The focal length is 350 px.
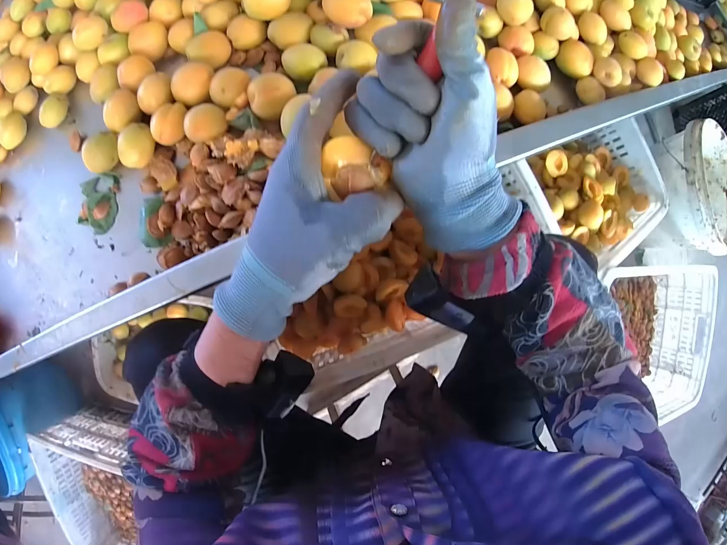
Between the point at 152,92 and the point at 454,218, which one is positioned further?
the point at 152,92

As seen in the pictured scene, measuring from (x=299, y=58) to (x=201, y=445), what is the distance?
1.122ft

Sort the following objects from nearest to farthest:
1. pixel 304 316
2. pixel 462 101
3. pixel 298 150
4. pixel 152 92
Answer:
pixel 462 101 → pixel 298 150 → pixel 152 92 → pixel 304 316

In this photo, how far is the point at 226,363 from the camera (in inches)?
8.00

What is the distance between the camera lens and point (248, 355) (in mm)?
212

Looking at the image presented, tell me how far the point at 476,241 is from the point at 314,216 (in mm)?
95

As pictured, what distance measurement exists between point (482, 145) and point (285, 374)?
0.698 feet

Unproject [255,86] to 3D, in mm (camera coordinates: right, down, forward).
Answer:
(-94, -168, 266)

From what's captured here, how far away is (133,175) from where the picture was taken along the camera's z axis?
0.987 ft

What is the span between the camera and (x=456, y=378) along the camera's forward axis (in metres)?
0.42

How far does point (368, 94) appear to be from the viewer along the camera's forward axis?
0.595 ft

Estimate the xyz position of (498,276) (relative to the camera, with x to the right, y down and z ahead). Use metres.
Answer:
(0.079, 0.003, 0.190)

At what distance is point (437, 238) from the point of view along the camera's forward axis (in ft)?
0.68

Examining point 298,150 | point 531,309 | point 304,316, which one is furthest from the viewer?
point 304,316

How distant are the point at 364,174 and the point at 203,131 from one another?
7.16 inches

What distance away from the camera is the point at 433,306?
0.803ft

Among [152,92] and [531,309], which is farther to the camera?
[152,92]

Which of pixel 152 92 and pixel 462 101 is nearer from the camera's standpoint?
pixel 462 101

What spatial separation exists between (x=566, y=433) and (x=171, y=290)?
33.1 centimetres

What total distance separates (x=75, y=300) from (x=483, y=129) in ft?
1.42

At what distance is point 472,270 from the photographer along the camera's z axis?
19.9 cm

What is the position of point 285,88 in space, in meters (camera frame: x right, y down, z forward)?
(-0.067, -0.167, 0.274)

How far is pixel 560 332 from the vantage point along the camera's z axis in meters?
0.21
